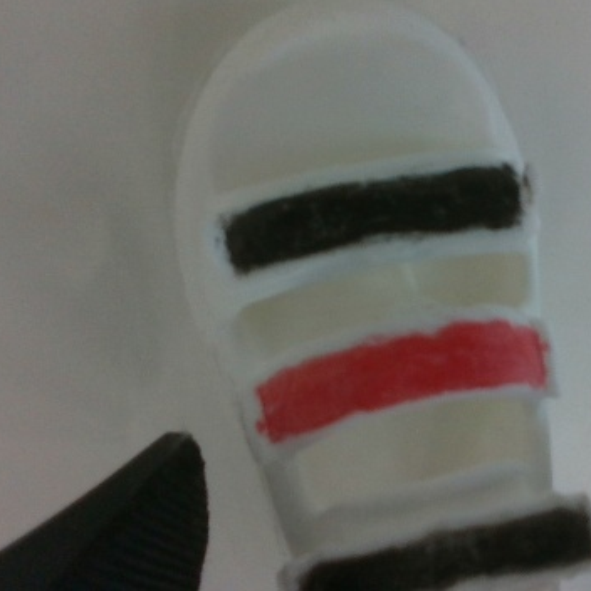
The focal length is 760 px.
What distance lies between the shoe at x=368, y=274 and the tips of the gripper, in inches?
1.4

